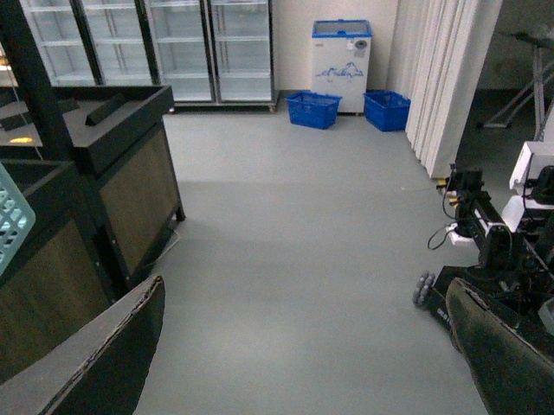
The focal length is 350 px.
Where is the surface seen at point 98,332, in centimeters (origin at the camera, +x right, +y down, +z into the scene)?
(-3.8, 2.6, 7.3)

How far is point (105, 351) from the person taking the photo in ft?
0.231

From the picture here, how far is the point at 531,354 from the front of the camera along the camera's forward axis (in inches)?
2.79

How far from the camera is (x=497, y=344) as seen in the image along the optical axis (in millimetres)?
80

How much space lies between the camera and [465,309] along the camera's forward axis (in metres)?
0.092

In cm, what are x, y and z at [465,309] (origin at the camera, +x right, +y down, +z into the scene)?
(5.0, 2.6, 9.2)

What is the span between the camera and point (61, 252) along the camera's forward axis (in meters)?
0.893

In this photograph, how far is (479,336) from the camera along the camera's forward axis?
3.39 inches

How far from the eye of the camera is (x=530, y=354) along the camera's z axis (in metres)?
0.071

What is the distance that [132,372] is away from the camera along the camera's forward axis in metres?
0.082

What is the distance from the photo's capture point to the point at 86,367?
6.5cm

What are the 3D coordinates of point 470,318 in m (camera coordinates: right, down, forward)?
(0.050, 0.028, 0.089)
